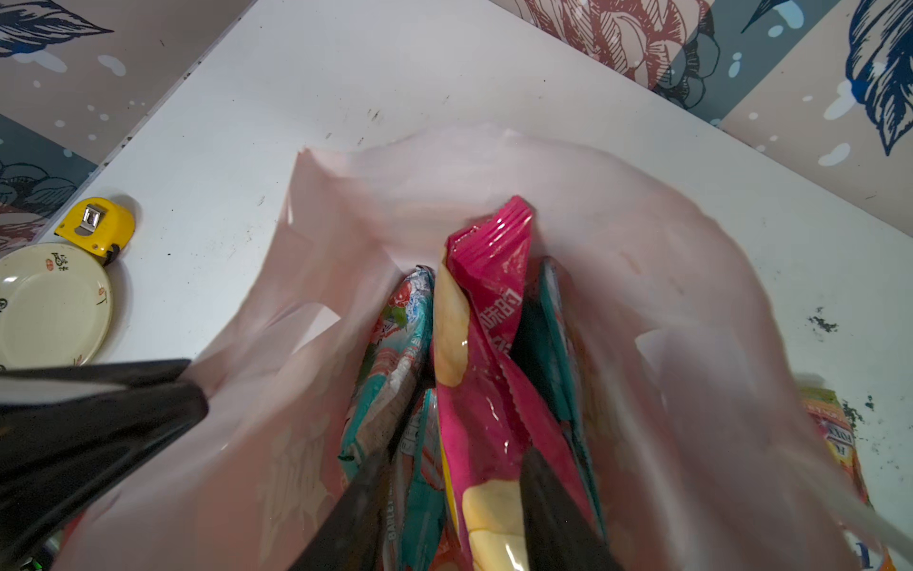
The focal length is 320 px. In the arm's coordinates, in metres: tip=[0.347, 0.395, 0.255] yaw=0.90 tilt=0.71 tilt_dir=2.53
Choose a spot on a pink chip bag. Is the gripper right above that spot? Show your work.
Pink chip bag: pixel (489, 306)
Where the gripper would land: (455, 441)
Offset right in the picture ≈ 0.014 m
Offset up in the picture ≈ 0.050 m
Picture right, in the arm's axes = (cos(yaw), sin(yaw)) = (cos(0.90), sin(0.90)) = (0.622, 0.783)
Picture up, in the arm's axes = (-sin(yaw), cos(yaw)) = (-0.783, 0.622)
Move = offset right × picture right + offset up × picture up = 0.014 × (0.622, 0.783) + 0.050 × (-0.783, 0.622) = (-0.030, 0.042) m
Goal = tip + move = (0.347, 0.395) + (-0.030, 0.042) = (0.317, 0.437) m
Length of the move = √((-0.030)² + 0.042²) = 0.052 m
Lined up (within 0.02 m)? 0.052 ≥ 0.02, so no
